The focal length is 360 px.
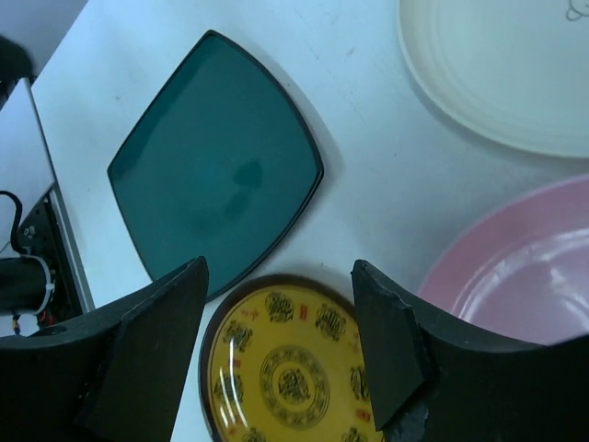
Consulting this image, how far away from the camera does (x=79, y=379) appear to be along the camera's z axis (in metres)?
0.061

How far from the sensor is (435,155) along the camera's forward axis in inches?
8.46

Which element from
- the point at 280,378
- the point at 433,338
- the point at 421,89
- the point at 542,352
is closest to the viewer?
the point at 542,352

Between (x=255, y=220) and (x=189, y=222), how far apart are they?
67 millimetres

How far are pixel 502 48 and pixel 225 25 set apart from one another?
0.223 metres

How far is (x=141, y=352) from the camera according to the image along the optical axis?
8.5 centimetres

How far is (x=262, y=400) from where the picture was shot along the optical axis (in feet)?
0.845

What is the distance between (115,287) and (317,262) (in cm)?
22.6

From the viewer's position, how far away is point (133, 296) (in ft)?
0.329

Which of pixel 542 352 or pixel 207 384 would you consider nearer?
pixel 542 352

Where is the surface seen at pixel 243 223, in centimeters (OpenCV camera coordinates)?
(-3.7, -0.2, 26.2)

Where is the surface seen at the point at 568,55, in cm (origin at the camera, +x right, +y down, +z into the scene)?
(14.1, -8.8, 18.3)

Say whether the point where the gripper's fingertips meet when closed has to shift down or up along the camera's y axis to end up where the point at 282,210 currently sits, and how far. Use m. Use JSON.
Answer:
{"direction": "up", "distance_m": 0.027}

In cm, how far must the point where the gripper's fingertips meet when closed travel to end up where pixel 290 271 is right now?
11.1

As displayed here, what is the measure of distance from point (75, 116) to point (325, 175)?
34.5cm

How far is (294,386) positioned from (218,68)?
244mm

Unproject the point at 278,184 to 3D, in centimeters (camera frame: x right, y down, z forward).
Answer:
(-1.1, -2.9, 24.7)

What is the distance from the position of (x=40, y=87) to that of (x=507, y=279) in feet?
1.891

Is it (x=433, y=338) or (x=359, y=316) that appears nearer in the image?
(x=433, y=338)

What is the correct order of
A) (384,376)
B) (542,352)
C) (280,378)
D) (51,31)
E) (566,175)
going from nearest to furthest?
(542,352) → (384,376) → (566,175) → (280,378) → (51,31)

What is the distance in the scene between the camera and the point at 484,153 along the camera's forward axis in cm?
20.2

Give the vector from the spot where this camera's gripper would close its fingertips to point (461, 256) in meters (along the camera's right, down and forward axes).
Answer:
(0.093, -0.001, 0.036)

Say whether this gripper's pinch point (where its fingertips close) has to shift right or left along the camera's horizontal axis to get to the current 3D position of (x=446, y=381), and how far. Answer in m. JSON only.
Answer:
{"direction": "right", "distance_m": 0.031}

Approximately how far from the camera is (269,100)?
255mm

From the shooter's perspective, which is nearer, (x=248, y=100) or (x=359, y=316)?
(x=359, y=316)

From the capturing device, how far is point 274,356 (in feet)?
0.838

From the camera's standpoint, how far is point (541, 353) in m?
0.041
